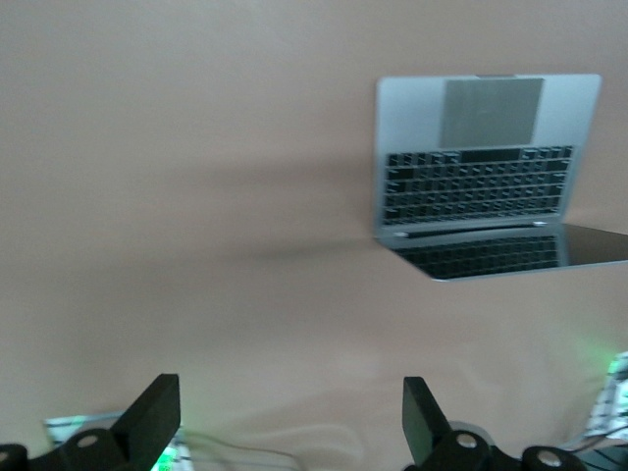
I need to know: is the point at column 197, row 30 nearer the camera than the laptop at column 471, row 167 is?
Yes
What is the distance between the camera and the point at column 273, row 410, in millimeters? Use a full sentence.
In camera coordinates, the point at column 273, row 410 has a depth of 640 millimeters.
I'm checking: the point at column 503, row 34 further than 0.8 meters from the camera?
No
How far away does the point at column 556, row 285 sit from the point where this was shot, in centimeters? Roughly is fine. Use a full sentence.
Seen from the camera, the point at column 556, row 285 lies at a depth of 63 centimeters.
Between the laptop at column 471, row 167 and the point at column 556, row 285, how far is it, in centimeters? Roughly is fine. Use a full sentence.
The actual distance between the point at column 556, row 285 and the laptop at column 471, row 167 is close to 28 centimeters.
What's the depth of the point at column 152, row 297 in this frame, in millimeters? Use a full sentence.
The range from the camera to the point at column 152, row 297 is 525 millimeters.
